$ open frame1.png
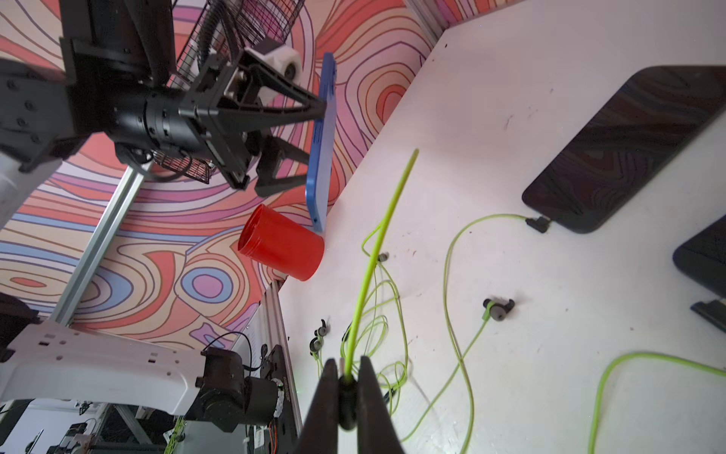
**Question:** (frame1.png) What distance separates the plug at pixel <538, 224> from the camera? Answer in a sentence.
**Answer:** The plug at pixel <538, 224> sits 0.251 m from the camera.

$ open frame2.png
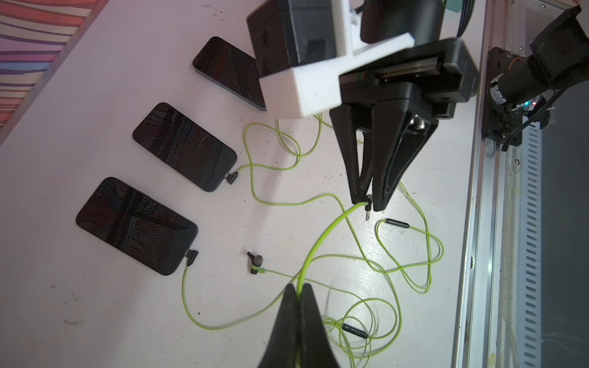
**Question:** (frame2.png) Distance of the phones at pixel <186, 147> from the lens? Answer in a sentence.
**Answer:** The distance between the lens and the phones at pixel <186, 147> is 0.313 m.

